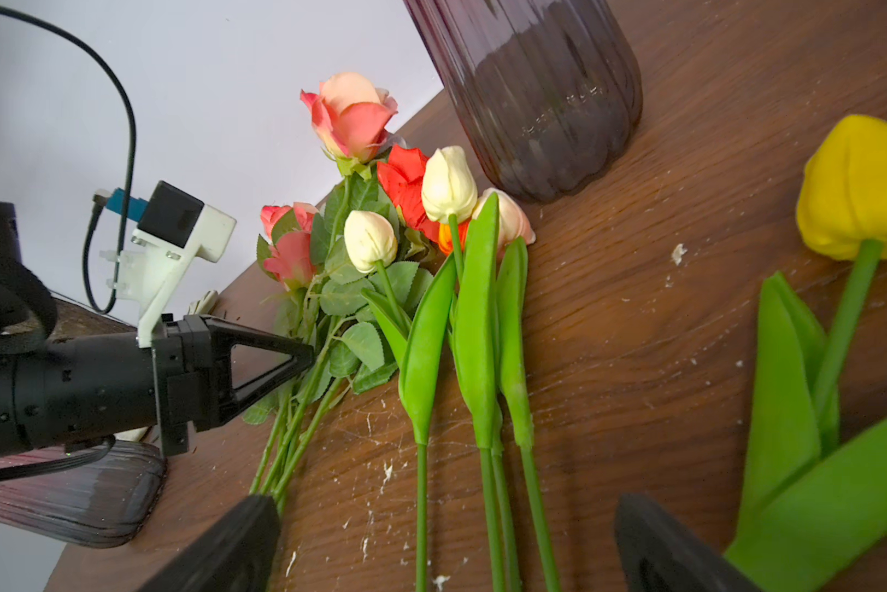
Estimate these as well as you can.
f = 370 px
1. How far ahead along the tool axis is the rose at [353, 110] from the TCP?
Around 25.8 centimeters to go.
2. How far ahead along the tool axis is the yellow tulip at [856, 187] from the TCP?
Around 5.9 centimeters to go.
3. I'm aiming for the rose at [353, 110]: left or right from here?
I'd say left.
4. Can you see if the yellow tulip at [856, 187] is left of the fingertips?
No
